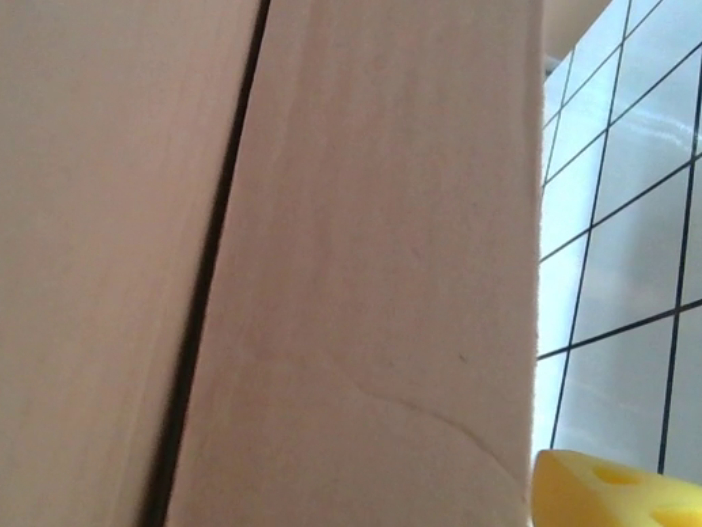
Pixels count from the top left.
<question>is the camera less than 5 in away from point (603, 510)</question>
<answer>Yes.</answer>
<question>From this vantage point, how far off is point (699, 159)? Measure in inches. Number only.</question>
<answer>12.9</answer>
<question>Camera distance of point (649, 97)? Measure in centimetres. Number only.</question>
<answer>41.7</answer>
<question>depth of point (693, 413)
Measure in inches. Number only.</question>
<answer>10.1</answer>
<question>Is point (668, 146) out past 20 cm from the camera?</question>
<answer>Yes.</answer>
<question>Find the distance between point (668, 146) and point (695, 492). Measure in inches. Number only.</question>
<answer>13.8</answer>
